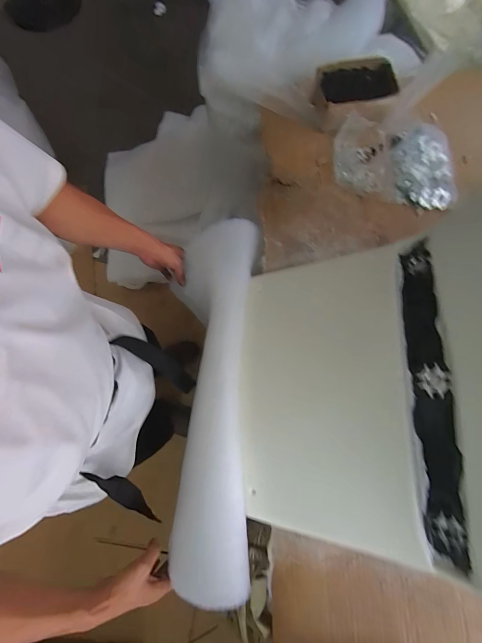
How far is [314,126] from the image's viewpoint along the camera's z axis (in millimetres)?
660

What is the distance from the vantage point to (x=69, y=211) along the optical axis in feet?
1.495

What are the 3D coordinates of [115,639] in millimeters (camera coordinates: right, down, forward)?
(-431, 1091, 1029)

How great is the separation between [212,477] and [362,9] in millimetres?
983

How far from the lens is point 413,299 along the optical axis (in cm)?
39.8

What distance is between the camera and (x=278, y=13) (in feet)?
2.310

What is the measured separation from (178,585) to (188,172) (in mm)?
1371

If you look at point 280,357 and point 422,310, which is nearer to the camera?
point 422,310

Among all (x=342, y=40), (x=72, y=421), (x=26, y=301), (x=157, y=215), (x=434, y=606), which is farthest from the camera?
(x=157, y=215)

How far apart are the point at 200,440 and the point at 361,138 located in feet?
2.274

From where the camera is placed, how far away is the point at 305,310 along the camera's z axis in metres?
0.563

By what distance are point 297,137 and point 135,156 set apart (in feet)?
3.616

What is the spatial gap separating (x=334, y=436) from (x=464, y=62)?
1036 mm

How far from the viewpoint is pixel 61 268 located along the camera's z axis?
0.979ft

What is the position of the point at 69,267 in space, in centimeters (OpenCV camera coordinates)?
(-17.9, -5.6, 31.2)

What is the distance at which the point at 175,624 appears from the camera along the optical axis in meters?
1.049

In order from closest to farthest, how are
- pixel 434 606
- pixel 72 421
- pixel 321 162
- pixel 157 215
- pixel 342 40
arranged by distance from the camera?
1. pixel 72 421
2. pixel 434 606
3. pixel 321 162
4. pixel 342 40
5. pixel 157 215

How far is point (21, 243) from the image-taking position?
0.841ft

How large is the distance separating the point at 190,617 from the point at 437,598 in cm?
102.3

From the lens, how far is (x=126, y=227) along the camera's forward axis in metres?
0.547

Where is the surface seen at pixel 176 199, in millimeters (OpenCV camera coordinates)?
(-312, -590, 1447)

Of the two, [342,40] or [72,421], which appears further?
[342,40]

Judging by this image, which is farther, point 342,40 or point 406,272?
point 342,40
